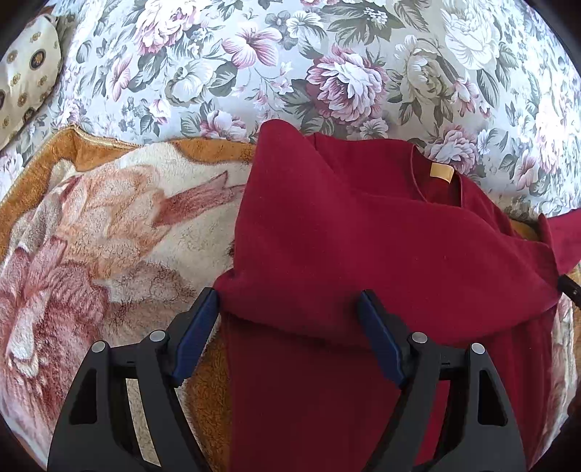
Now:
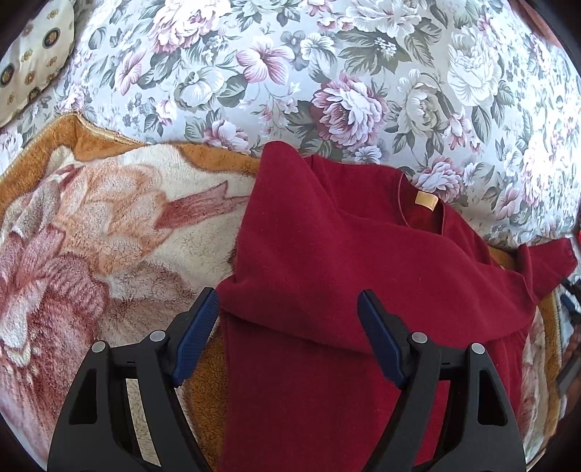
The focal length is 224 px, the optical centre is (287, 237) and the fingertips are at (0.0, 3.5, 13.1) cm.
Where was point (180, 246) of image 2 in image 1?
[178, 242]
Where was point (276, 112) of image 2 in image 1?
[270, 94]
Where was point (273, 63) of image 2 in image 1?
[260, 46]
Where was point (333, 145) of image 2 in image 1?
[336, 122]
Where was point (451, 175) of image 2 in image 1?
[464, 144]
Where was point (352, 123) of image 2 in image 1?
[352, 96]
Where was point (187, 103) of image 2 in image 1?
[180, 99]
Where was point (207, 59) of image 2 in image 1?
[193, 52]
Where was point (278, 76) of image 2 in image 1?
[267, 58]
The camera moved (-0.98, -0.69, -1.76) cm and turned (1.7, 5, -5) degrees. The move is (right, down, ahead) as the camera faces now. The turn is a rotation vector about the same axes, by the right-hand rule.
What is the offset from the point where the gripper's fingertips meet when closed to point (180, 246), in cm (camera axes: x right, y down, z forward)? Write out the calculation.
Match in image 1: (178, 242)
Lens distortion: small
Without the rotation = (178, 242) rotated by (-1.7, -5, 5) degrees = (152, 238)
Parallax in x = 152 - 180 = -28 px
Pixels from centre = 152 - 287 = -135 px
Depth = (focal length * move right - pixels from centre * move ahead) / parallax = (224 * (-0.98) - (-135) * (-1.76)) / (-28) = (-219.52 - 237.6) / (-28) = -457.12 / (-28) = 16.3 cm
Right of the camera ~ -8.5 cm
Down from the camera ~ 0.7 cm
From the fingertips = (right, down, depth) - fingertips = (-8.5, 0.7, 16.3) - (0.0, 3.5, 13.1) = (-8.5, -2.8, 3.2) cm
Between the fingers? no
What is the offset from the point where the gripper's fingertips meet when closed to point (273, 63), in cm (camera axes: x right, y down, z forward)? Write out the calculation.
Match in image 1: (260, 46)
Lens distortion: too large to triangulate
Depth ~ 19.0 cm
Right of the camera ~ -1.6 cm
Down from the camera ~ -19.1 cm
From the fingertips = (right, down, depth) - fingertips = (-1.6, -19.1, 19.0) - (0.0, 3.5, 13.1) = (-1.6, -22.6, 5.9) cm
Between the fingers? no
